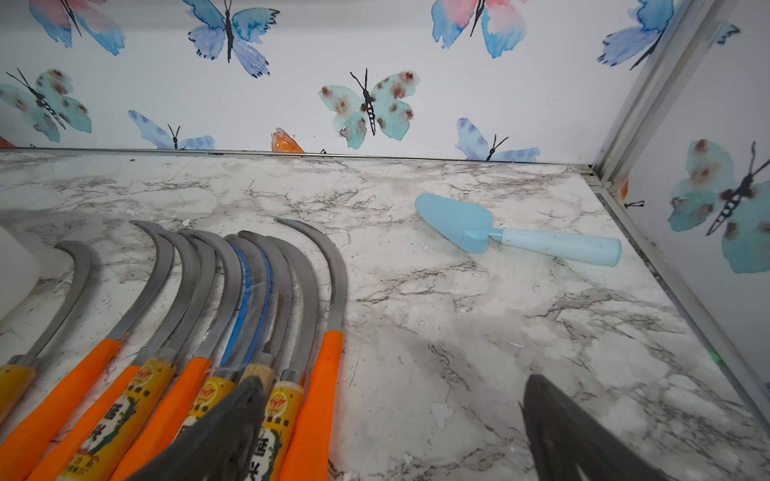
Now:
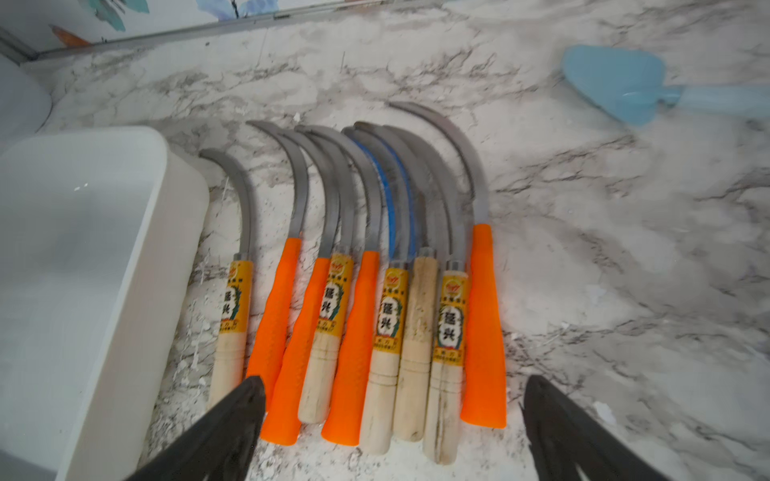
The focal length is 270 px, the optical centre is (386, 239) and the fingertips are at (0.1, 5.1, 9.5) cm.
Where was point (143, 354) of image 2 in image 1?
out of view
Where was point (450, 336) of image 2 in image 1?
[252, 475]
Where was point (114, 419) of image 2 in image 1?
out of view
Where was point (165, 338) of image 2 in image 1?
out of view
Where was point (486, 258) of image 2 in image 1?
[330, 370]
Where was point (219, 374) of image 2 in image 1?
out of view
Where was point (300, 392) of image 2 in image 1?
out of view
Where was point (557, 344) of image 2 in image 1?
out of view
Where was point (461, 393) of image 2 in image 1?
out of view
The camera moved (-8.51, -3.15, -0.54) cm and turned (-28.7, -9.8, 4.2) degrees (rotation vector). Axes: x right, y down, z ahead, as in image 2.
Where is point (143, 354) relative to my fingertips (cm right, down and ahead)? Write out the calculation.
Same point in image 1: out of view, so can't triangulate
Depth ~ 23.5 cm
Right of the camera ~ -21.2 cm
Down from the camera ~ 9.4 cm
From the fingertips = (right, down, depth) - fingertips = (-21.2, 9.4, 23.5) - (0.1, 5.1, 9.5) = (-21.3, 4.3, 14.0) cm
Between the fingers? no
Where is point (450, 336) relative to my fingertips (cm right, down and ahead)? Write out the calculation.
Same point in image 1: (252, 475)
Lens distortion: small
Without the rotation = (252, 475) rotated by (28.7, 9.8, -4.2) degrees = (338, 297)
Parallax in x = 338 - 450 = -112 px
Pixels from centre = 338 - 386 = -48 px
Depth = (focal length * move right - pixels from centre * move ahead) / parallax = (270 * (-8.51) - (-48) * (-0.54)) / (-112) = (-2297.7 - 25.92) / (-112) = -2323.62 / (-112) = 20.7 cm
Right of the camera ~ 5.0 cm
Down from the camera ~ 7.0 cm
From the fingertips = (right, down, depth) - fingertips = (5.0, 7.0, 20.7) - (0.1, 5.1, 9.5) = (4.9, 1.9, 11.2) cm
Between the fingers? no
